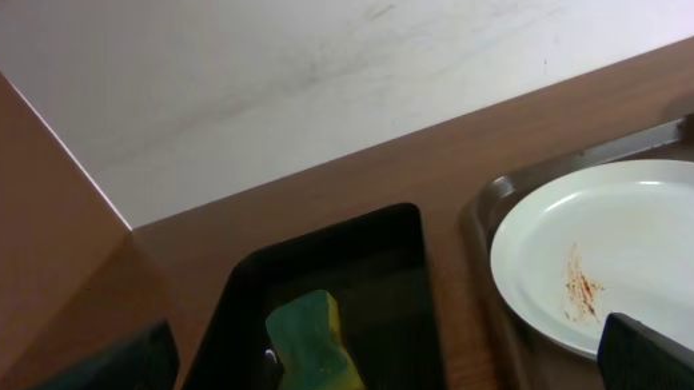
Q: I want to know the distance between the gripper fingertips and the plate at 663,241.
A. 12.9 centimetres B. 28.0 centimetres
A: B.
